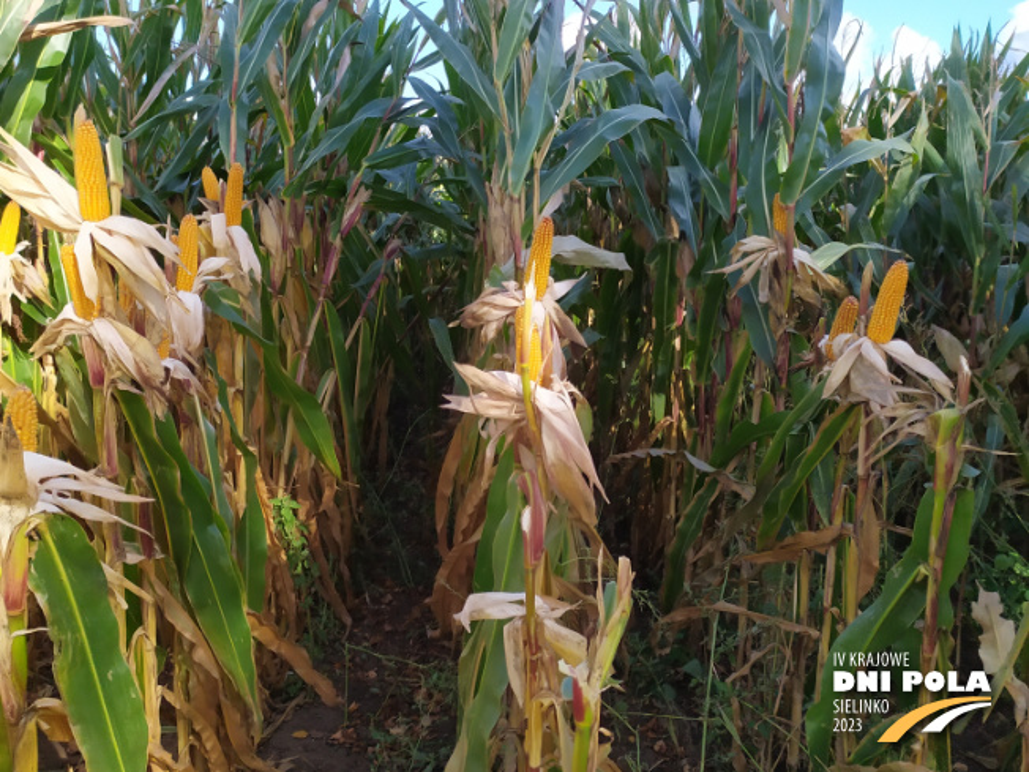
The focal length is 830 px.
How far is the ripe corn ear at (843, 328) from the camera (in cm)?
169.5
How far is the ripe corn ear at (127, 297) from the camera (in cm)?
135.1
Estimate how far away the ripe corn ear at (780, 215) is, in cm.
196.3
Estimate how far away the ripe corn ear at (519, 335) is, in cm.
126.3
